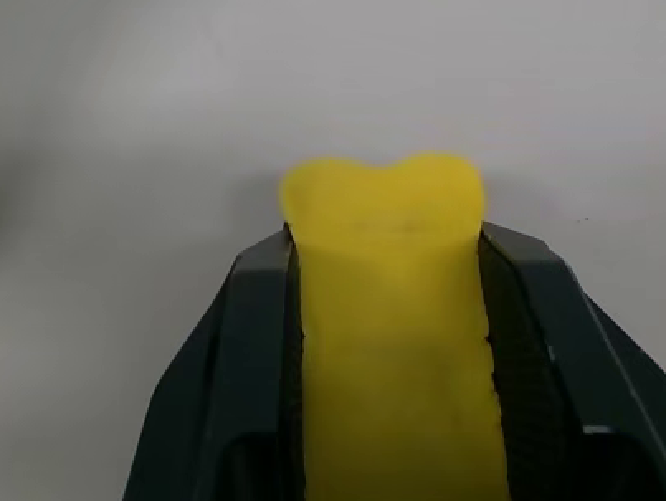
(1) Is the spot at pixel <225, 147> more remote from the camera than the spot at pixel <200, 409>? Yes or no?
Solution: Yes
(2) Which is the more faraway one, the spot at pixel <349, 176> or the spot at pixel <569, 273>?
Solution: spot at pixel <349, 176>
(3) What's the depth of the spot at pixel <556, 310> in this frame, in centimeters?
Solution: 7.2
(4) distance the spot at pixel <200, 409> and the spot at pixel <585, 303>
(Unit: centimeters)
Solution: 4.3
